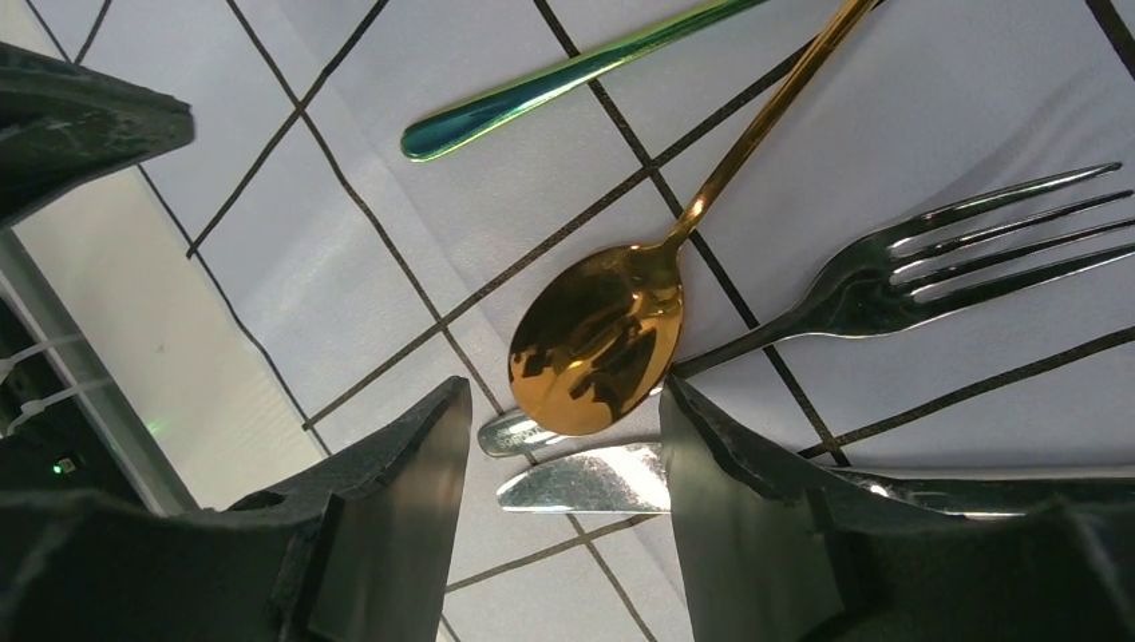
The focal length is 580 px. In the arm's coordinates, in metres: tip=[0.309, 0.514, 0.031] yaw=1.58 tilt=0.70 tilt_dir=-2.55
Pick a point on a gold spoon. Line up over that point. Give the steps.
Gold spoon: pixel (593, 347)
Spot straight below the gripper: (565, 386)
Error right in the image ~ 0.008 m
Error up in the image ~ 0.012 m
Image right, in the arm's axes = (cos(yaw), sin(yaw)) = (cos(1.58), sin(1.58)) = (-0.009, 1.000)
Image up, in the arm's axes = (-sin(yaw), cos(yaw)) = (-1.000, -0.009)
Move = error right * image right + error up * image up = 0.008 * (-0.009, 1.000) + 0.012 * (-1.000, -0.009) = (-0.012, 0.008) m
Target = tip + move = (0.309, 0.514) + (-0.012, 0.008) = (0.297, 0.522) m
Distance to move = sqrt((-0.012)**2 + 0.008**2) = 0.014 m
Lined up already (within 0.02 m)? 0.014 < 0.02, so yes
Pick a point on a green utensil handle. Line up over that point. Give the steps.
Green utensil handle: pixel (466, 121)
Spot straight below the gripper: (565, 386)
Error right in the image ~ -0.036 m
Error up in the image ~ 0.065 m
Image right, in the arm's axes = (cos(yaw), sin(yaw)) = (cos(1.58), sin(1.58)) = (-0.009, 1.000)
Image up, in the arm's axes = (-sin(yaw), cos(yaw)) = (-1.000, -0.009)
Move = error right * image right + error up * image up = -0.036 * (-0.009, 1.000) + 0.065 * (-1.000, -0.009) = (-0.065, -0.037) m
Target = tip + move = (0.309, 0.514) + (-0.065, -0.037) = (0.244, 0.477) m
Distance to move = sqrt((-0.065)**2 + (-0.037)**2) = 0.075 m
Lined up already (within 0.02 m)? 0.075 >= 0.02, so no
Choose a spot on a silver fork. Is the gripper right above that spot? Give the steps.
Silver fork: pixel (861, 301)
Spot straight below the gripper: (565, 386)
Error right in the image ~ 0.065 m
Error up in the image ~ 0.026 m
Image right, in the arm's axes = (cos(yaw), sin(yaw)) = (cos(1.58), sin(1.58)) = (-0.009, 1.000)
Image up, in the arm's axes = (-sin(yaw), cos(yaw)) = (-1.000, -0.009)
Move = error right * image right + error up * image up = 0.065 * (-0.009, 1.000) + 0.026 * (-1.000, -0.009) = (-0.027, 0.065) m
Target = tip + move = (0.309, 0.514) + (-0.027, 0.065) = (0.282, 0.579) m
Distance to move = sqrt((-0.027)**2 + 0.065**2) = 0.070 m
Lined up (within 0.02 m)? 0.070 >= 0.02, so no
